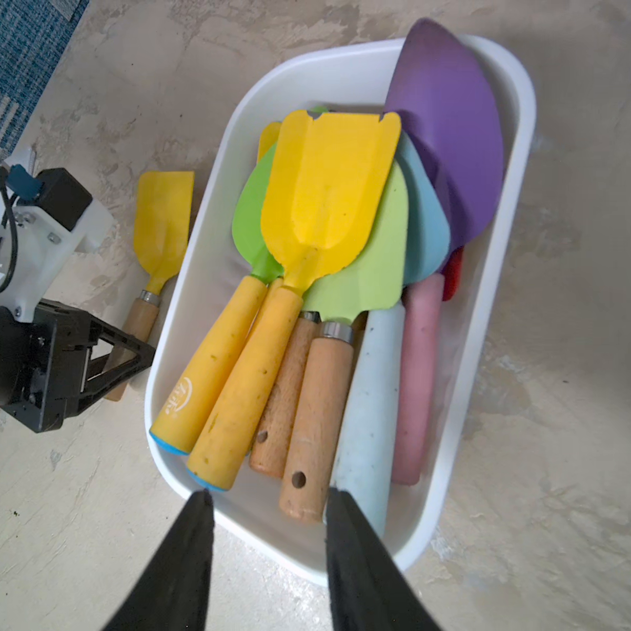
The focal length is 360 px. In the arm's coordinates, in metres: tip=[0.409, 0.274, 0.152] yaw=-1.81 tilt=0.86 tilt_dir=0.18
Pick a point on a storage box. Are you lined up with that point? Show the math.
Storage box: at (341, 80)
Where the gripper would land if lowered vertically: (339, 482)
Offset right in the image ≈ 0.013 m
Offset up in the image ≈ 0.208 m
Image right, in the arm's axes = (cos(yaw), sin(yaw)) = (cos(-1.81), sin(-1.81)) = (-0.237, -0.972)
Image up, in the arm's axes = (-sin(yaw), cos(yaw)) = (0.972, -0.237)
Move = offset right × image right + offset up × image up = 0.013 × (-0.237, -0.972) + 0.208 × (0.972, -0.237) = (0.199, -0.062) m
New position = tip + move = (0.409, 0.274) + (0.199, -0.062) = (0.608, 0.212) m
Distance to move = √(0.199² + (-0.062)²) = 0.208 m
Lined up (within 0.02 m)? 0.208 ≥ 0.02, so no
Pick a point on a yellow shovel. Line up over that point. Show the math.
Yellow shovel: at (165, 187)
Where the gripper would land if lowered vertically: (339, 482)
Offset right in the image ≈ -0.153 m
Offset up in the image ≈ 0.212 m
Image right, in the arm's axes = (cos(yaw), sin(yaw)) = (cos(-1.81), sin(-1.81)) = (-0.237, -0.972)
Image up, in the arm's axes = (-sin(yaw), cos(yaw)) = (0.972, -0.237)
Move = offset right × image right + offset up × image up = -0.153 × (-0.237, -0.972) + 0.212 × (0.972, -0.237) = (0.242, 0.098) m
New position = tip + move = (0.409, 0.274) + (0.242, 0.098) = (0.651, 0.372) m
Distance to move = √(0.242² + 0.098²) = 0.261 m
Lined up already (within 0.02 m)? 0.261 ≥ 0.02, so no
